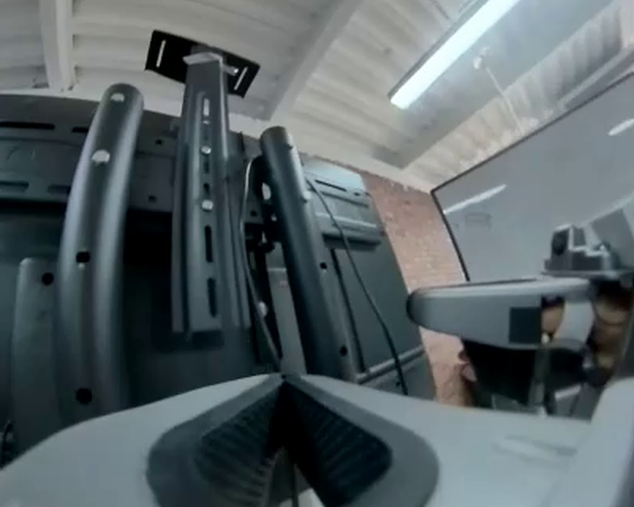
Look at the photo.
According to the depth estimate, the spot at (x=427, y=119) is 219.7cm from the camera.
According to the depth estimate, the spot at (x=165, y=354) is 19.8cm from the camera.
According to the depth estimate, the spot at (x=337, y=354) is 22.2cm from the camera.
